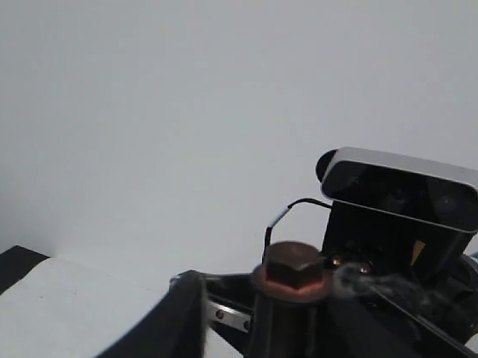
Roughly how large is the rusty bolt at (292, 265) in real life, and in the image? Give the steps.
True size ≈ 1.4 cm
Edges: (264, 265), (323, 265)
Size in pixels = 323 − 264 = 59 px
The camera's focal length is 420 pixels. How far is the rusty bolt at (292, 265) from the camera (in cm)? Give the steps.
Distance from the camera = focal length × true size ÷ size in pixels = 420 × 1.4 ÷ 59 = 10.0 cm
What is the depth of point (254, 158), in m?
0.612
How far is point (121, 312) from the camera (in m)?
0.687
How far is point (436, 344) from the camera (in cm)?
16.4
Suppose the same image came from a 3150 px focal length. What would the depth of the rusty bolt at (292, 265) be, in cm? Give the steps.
Distance from the camera = focal length × true size ÷ size in pixels = 3150 × 1.4 ÷ 59 = 74.7 cm
